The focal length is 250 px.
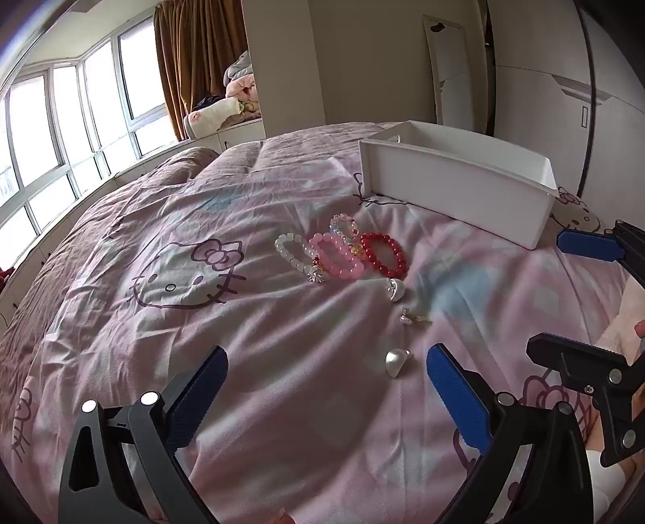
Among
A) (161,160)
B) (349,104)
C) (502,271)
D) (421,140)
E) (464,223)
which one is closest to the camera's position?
(502,271)

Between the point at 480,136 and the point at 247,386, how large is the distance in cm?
49.5

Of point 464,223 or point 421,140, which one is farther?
point 421,140

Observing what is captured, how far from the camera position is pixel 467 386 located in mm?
72

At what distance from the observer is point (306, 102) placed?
1211 mm

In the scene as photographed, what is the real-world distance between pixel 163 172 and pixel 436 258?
0.766 m

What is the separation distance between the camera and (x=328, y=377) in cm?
18.6

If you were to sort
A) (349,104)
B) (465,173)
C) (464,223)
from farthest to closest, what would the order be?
1. (349,104)
2. (464,223)
3. (465,173)

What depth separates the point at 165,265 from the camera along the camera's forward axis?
0.277m

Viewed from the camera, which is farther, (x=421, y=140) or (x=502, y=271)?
(x=421, y=140)

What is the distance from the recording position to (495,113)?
129.9 cm

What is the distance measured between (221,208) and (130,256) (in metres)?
0.181

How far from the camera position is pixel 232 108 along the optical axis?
54.42 inches

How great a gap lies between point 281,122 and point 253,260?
4.488 feet

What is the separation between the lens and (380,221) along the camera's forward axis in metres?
0.342

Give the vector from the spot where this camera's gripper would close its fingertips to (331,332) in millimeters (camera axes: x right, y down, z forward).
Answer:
(6, 14, 85)

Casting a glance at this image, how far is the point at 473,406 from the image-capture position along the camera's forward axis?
64 mm

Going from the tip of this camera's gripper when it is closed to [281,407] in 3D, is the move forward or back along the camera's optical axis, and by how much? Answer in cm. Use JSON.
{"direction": "forward", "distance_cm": 3.4}

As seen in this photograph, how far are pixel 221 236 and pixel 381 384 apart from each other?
0.274 m

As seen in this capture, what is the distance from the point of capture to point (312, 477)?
129 mm

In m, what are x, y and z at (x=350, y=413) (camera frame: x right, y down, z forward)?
(0.019, 0.102, 0.167)

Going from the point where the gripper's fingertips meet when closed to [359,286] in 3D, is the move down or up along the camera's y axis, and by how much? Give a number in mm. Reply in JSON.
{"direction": "up", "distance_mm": 26}

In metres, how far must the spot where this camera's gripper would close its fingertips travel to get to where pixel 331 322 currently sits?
0.094

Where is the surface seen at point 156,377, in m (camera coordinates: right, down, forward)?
(-0.148, 0.087, 0.167)

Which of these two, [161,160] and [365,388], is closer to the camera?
[365,388]

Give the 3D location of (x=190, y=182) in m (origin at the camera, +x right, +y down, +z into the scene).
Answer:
(-0.334, -0.238, 0.516)

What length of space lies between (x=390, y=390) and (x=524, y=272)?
0.217 metres
